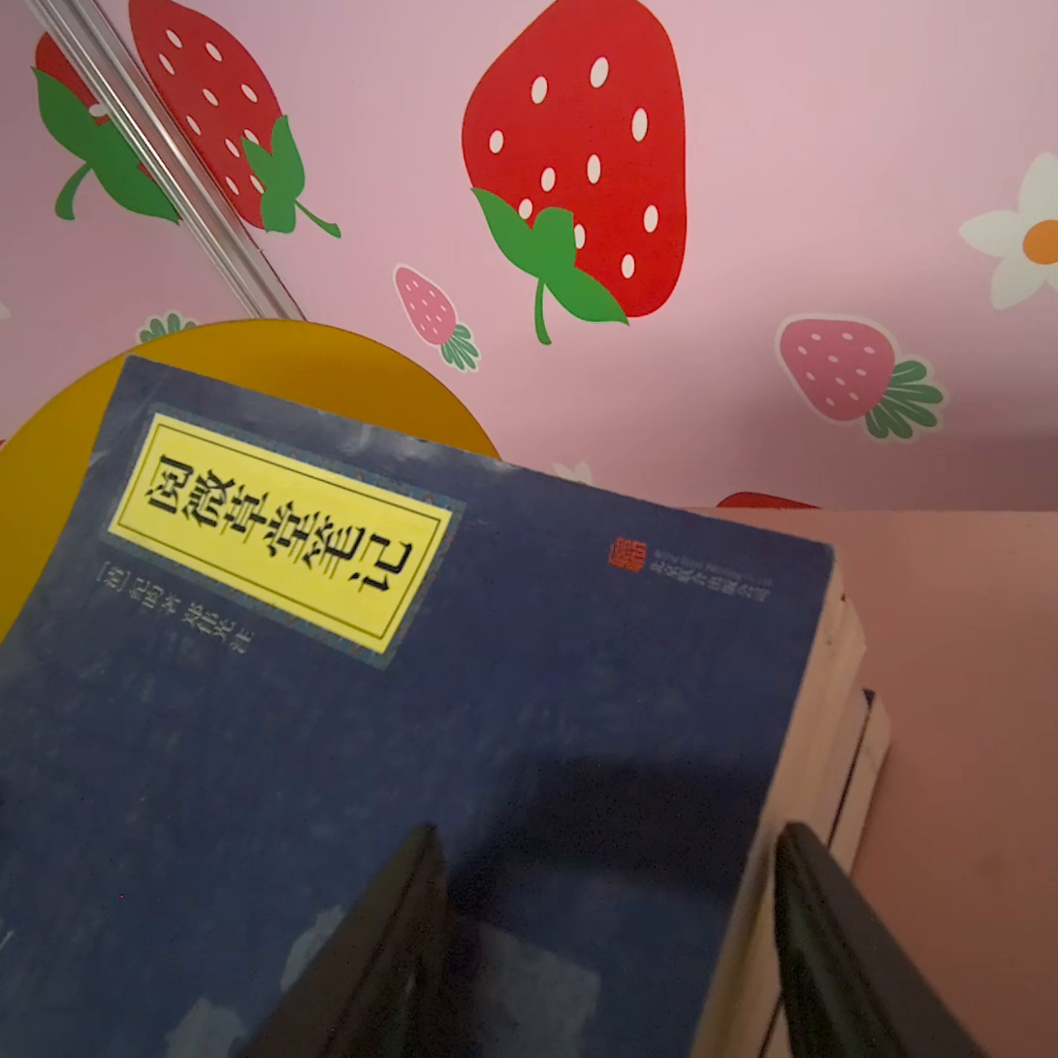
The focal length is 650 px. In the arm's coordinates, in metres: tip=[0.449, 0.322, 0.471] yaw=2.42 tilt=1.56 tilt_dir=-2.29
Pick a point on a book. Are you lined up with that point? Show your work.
Book: at (345, 631)
Spot straight below the gripper: (603, 866)
Offset right in the image ≈ -0.041 m
Offset up in the image ≈ 0.039 m
Image right, in the arm's axes = (cos(yaw), sin(yaw)) = (cos(2.42), sin(2.42)) = (-0.751, 0.661)
Image up, in the arm's axes = (-sin(yaw), cos(yaw)) = (-0.661, -0.751)
Move = offset right * image right + offset up * image up = -0.041 * (-0.751, 0.661) + 0.039 * (-0.661, -0.751) = (0.005, -0.056) m
Target = tip + move = (0.449, 0.322) + (0.005, -0.056) = (0.454, 0.266) m
Length of the move = sqrt(0.005^2 + (-0.056)^2) = 0.056 m
Lined up (within 0.02 m)? 0.056 >= 0.02, so no
